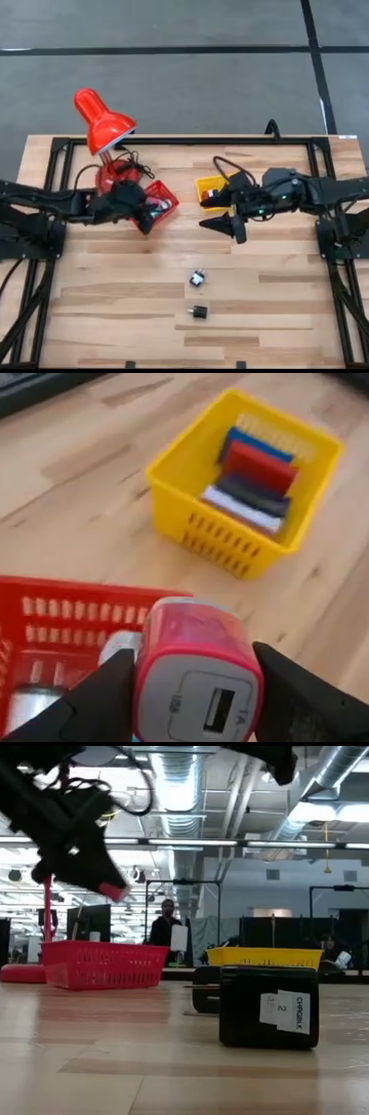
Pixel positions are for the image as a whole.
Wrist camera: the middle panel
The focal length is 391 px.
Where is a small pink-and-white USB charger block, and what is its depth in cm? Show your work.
Location: (190, 633)
Edges: (136, 671), (264, 684)
Size in the image = √((264 - 136)² + (684 - 671)²) = 129 px
Physical size ≈ 2.8 cm
Depth = focal length · physical size / size in the image = 391 · 2.8 / 129 = 8.5 cm
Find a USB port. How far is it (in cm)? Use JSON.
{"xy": [209, 716], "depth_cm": 8.7}
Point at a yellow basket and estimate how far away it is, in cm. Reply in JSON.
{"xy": [244, 475], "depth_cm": 33.8}
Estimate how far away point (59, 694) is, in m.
0.197
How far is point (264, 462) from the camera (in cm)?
32.7
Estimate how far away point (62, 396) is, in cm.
38.9
